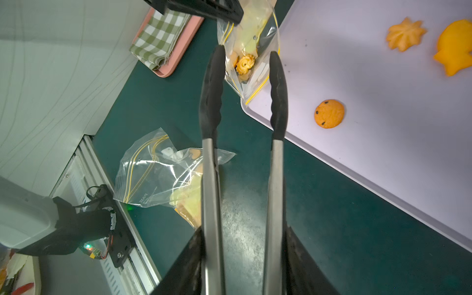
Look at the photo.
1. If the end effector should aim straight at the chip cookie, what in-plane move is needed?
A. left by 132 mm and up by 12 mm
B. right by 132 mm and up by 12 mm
B.
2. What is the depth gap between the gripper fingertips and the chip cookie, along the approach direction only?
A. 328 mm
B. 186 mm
B.
